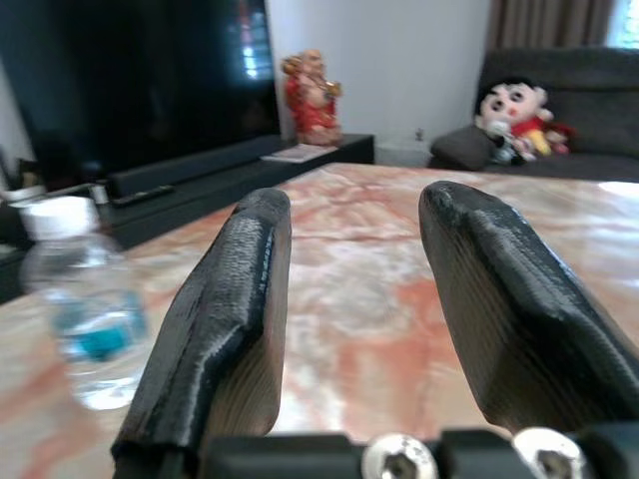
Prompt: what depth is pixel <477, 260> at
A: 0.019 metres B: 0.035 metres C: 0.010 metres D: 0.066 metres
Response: D

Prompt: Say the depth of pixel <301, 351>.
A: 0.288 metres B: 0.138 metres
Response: A

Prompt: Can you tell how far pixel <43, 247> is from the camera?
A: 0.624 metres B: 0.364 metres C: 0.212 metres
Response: C

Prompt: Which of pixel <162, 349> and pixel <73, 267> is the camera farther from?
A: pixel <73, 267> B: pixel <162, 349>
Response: A

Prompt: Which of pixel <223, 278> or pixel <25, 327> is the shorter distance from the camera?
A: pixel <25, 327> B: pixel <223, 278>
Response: B

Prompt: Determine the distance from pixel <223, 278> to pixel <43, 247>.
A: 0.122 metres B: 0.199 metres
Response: B

